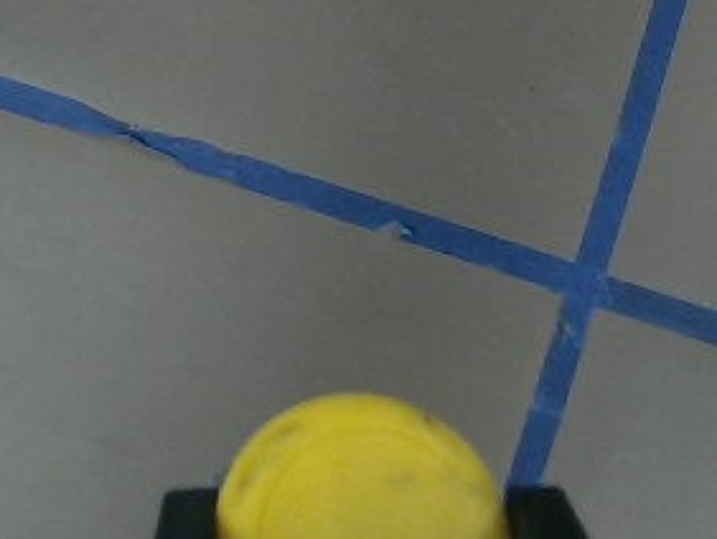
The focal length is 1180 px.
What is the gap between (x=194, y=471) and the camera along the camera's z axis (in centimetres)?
36.5

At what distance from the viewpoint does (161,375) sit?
0.364m

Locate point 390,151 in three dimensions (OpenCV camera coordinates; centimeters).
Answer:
(1.0, -3.7, 36.6)

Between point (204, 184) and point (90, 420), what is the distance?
0.080 m

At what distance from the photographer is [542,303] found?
36.9 centimetres

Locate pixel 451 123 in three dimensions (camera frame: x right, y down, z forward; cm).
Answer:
(2.9, -4.5, 36.6)

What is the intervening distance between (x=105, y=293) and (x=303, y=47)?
0.322 ft

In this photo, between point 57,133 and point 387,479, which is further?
point 57,133

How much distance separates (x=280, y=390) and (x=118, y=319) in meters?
0.054

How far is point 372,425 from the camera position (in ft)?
0.505

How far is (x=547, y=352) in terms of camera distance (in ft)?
1.211

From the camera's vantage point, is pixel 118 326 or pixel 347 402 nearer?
pixel 347 402

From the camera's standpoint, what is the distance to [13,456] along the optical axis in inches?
14.28

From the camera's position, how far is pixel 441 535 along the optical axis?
0.492 feet

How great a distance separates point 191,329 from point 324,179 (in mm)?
61

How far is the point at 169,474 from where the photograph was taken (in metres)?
0.365

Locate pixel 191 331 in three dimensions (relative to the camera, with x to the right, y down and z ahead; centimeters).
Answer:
(-5.1, 1.9, 36.4)

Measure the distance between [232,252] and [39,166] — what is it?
2.60 inches

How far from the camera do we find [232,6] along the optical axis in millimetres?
362

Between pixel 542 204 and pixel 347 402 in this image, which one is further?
pixel 542 204

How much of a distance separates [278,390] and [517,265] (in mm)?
82
